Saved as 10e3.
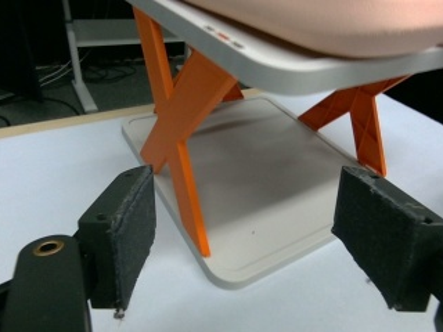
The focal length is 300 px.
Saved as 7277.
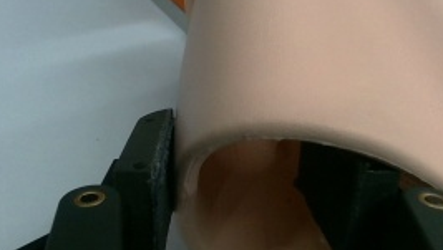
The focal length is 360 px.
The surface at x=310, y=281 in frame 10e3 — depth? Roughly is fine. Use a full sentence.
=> The depth of the surface at x=310, y=281 in frame 10e3 is 25 centimetres.
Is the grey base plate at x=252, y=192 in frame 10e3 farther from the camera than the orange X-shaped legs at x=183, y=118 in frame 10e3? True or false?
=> true
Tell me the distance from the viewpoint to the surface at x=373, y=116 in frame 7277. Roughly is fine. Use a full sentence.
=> In camera coordinates, the surface at x=373, y=116 in frame 7277 has a depth of 7 centimetres.
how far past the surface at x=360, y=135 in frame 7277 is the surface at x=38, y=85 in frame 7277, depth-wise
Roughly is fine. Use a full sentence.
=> Subtracting the depth of the surface at x=360, y=135 in frame 7277 from that of the surface at x=38, y=85 in frame 7277 gives 11 centimetres.
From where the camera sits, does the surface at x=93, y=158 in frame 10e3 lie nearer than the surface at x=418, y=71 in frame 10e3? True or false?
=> false
